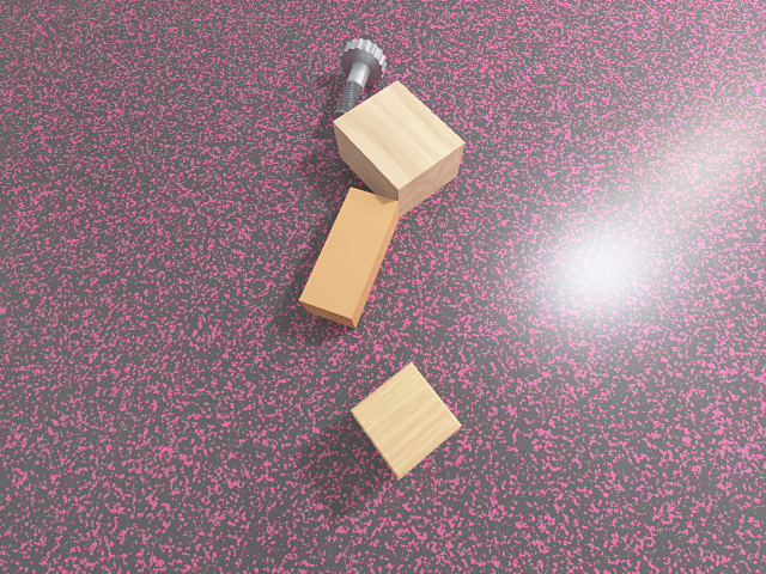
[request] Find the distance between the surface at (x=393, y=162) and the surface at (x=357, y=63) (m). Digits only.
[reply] 0.114
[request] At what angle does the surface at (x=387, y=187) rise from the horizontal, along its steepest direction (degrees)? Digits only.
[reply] 89
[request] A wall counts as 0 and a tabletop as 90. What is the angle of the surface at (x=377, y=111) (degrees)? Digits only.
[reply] 90
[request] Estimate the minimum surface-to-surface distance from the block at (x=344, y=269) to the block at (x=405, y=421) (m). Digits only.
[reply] 0.047
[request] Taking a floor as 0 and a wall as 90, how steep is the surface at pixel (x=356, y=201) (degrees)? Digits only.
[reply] 0
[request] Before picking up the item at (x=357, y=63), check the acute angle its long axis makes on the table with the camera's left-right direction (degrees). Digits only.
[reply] 74
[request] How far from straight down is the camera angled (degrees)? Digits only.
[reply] 20
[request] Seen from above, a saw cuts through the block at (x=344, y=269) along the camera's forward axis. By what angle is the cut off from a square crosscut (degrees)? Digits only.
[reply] 70
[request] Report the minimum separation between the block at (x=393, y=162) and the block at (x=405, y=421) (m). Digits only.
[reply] 0.118
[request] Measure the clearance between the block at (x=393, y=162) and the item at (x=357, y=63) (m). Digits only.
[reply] 0.009
